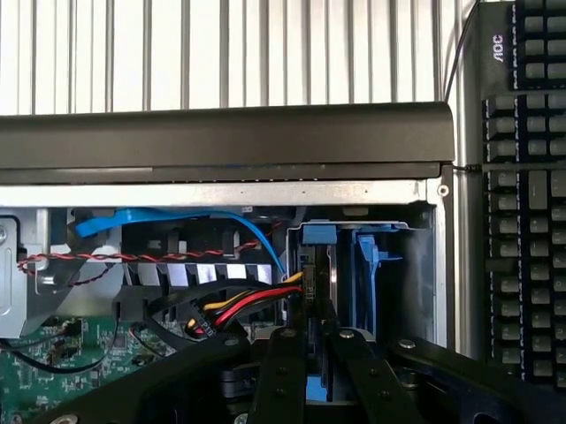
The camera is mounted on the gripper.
From the lens, the disk located at column 311, row 275 is about 17.1cm away.
The z-distance from the camera to pixel column 238, row 262 is 22.9cm.
distance from the disk located at column 311, row 275 to pixel column 352, row 18 is roughly 28.6cm
